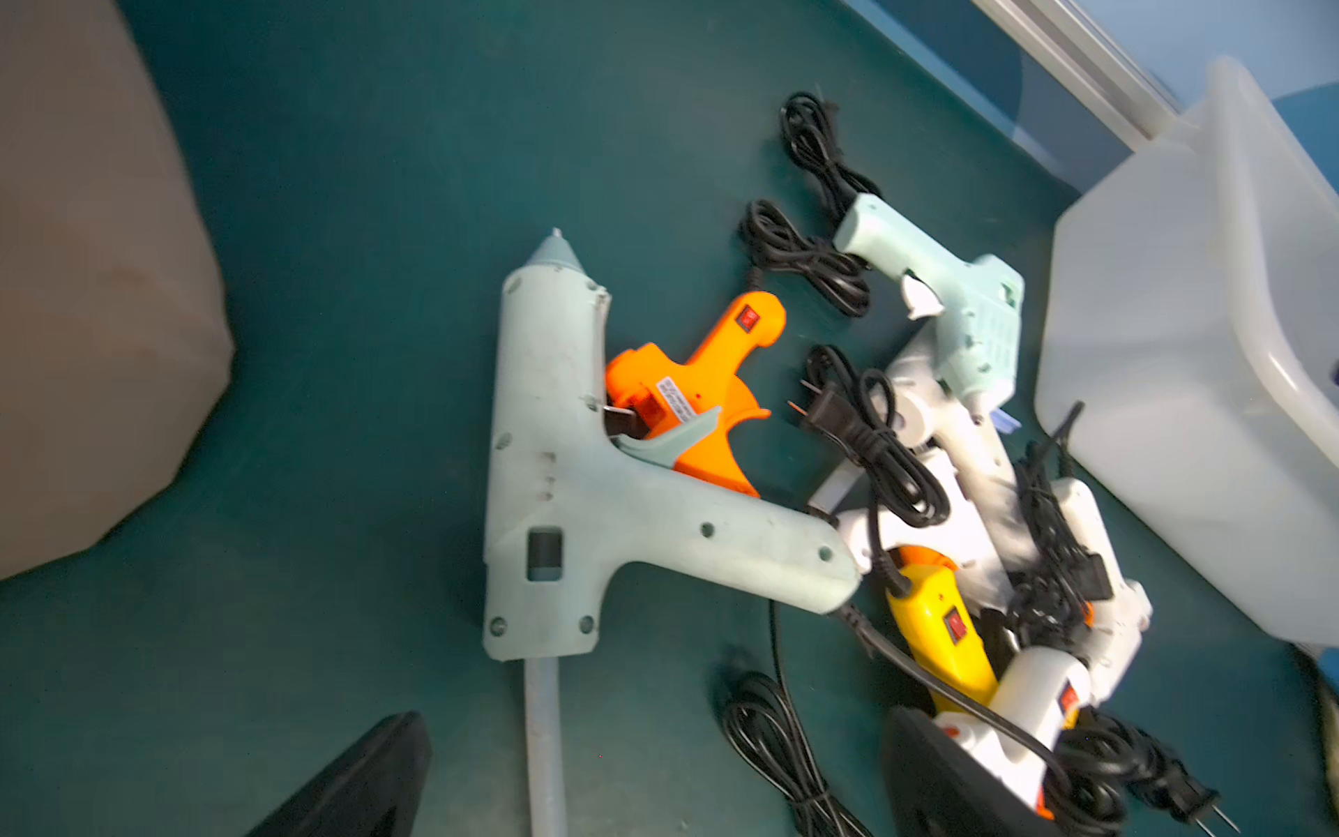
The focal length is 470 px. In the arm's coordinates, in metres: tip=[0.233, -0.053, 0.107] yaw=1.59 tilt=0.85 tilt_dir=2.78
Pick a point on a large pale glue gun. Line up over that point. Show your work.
Large pale glue gun: pixel (549, 463)
Where the gripper would land: (567, 657)
Error right in the image: about -0.017 m
Error up in the image: about 0.059 m
Image right, in the arm's axes = (cos(yaw), sin(yaw)) = (cos(1.59), sin(1.59)) = (-0.019, 1.000)
Image up, in the arm's axes = (-sin(yaw), cos(yaw)) = (-1.000, -0.019)
Move = error right * image right + error up * image up = -0.017 * (-0.019, 1.000) + 0.059 * (-1.000, -0.019) = (-0.059, -0.018) m
Target = tip + move = (0.233, -0.053) + (-0.059, -0.018) = (0.174, -0.071) m
Distance to move = sqrt((-0.059)^2 + (-0.018)^2) = 0.062 m
Lined up before the move (within 0.02 m)? 0.062 >= 0.02, so no
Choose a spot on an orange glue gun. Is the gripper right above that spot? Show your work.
Orange glue gun: pixel (696, 391)
Where the gripper would land: (567, 657)
Error right in the image: about 0.046 m
Error up in the image: about 0.100 m
Image right, in the arm's axes = (cos(yaw), sin(yaw)) = (cos(1.59), sin(1.59)) = (-0.019, 1.000)
Image up, in the arm's axes = (-sin(yaw), cos(yaw)) = (-1.000, -0.019)
Move = error right * image right + error up * image up = 0.046 * (-0.019, 1.000) + 0.100 * (-1.000, -0.019) = (-0.101, 0.044) m
Target = tip + move = (0.233, -0.053) + (-0.101, 0.044) = (0.132, -0.009) m
Distance to move = sqrt((-0.101)^2 + 0.044^2) = 0.110 m
Lined up (within 0.02 m)? 0.110 >= 0.02, so no
